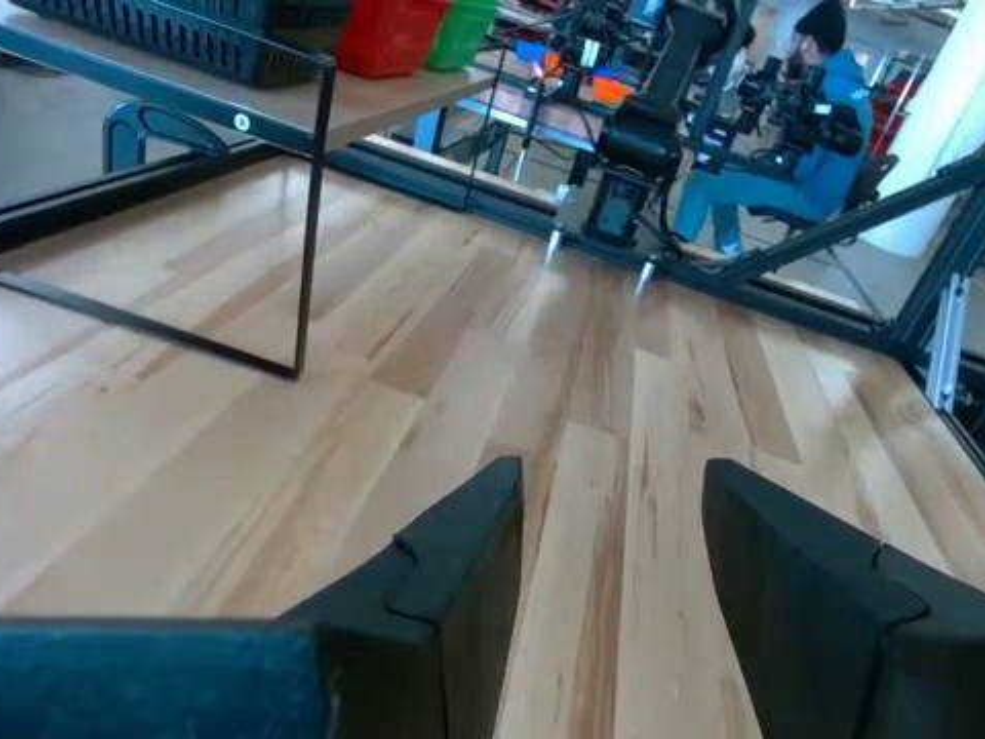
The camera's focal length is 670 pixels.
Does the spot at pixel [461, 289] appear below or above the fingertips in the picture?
Above
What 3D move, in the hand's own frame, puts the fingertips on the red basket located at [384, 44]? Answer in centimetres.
Left: 13 cm, up: 11 cm and forward: 40 cm
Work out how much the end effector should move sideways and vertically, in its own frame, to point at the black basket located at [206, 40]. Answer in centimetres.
Left: 18 cm and up: 10 cm
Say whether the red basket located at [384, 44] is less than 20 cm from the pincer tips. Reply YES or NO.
NO
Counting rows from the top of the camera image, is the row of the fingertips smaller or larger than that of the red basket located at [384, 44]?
Larger
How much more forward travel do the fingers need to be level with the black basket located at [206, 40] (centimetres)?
About 25 cm
